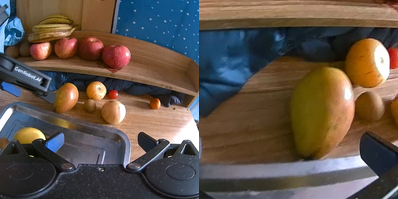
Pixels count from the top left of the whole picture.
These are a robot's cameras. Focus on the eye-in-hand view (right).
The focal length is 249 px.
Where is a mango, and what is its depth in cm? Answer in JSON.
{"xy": [322, 109], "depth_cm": 17.7}
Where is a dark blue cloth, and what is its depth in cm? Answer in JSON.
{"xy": [217, 69], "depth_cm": 19.1}
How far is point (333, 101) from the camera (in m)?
0.177
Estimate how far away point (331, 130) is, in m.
0.177
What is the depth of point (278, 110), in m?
0.216
